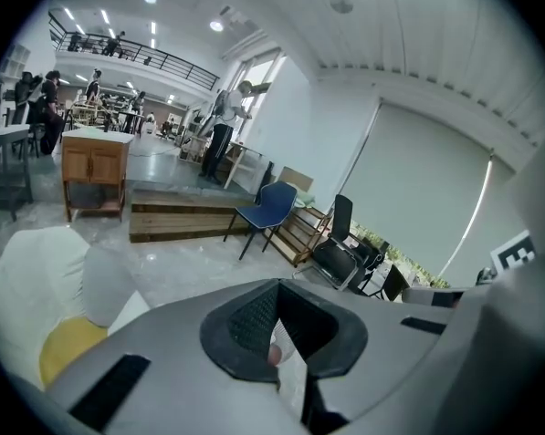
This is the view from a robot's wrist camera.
Question: Which of the two, the spot at pixel (223, 218) or the spot at pixel (168, 216), is further from the camera?
Answer: the spot at pixel (223, 218)

Question: distance camera the spot at pixel (389, 243)
Give it in cm. A rough figure will do.
Answer: 137 cm

Question: Looking from the camera, how much further away is the spot at pixel (210, 101) than the spot at pixel (197, 277) in cm? A rough figure will do.
Answer: 338 cm

Question: Which is closer to the camera if you compare the spot at pixel (306, 143) and the spot at pixel (207, 243)?
Answer: the spot at pixel (207, 243)

